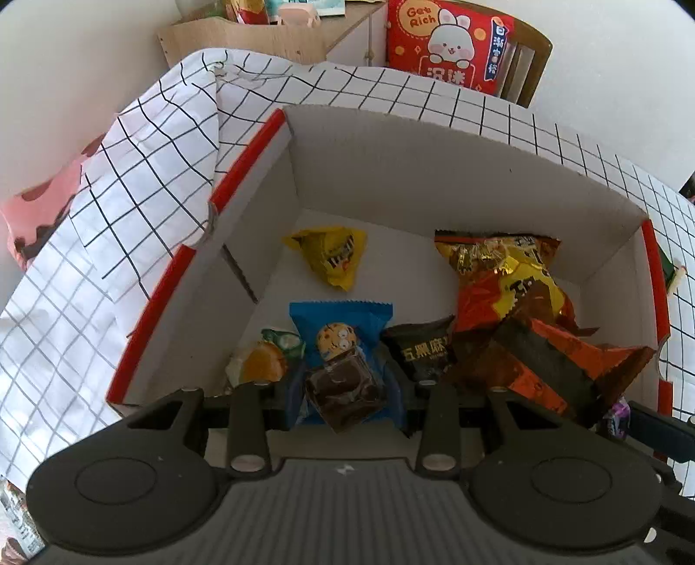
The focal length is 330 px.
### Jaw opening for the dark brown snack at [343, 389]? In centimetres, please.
2.9 centimetres

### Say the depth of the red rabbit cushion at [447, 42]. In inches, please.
25.2 inches

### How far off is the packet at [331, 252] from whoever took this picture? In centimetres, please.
22.8 centimetres

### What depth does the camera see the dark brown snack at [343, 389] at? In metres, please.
0.135 metres

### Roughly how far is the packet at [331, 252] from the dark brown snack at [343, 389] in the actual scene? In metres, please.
0.116 metres

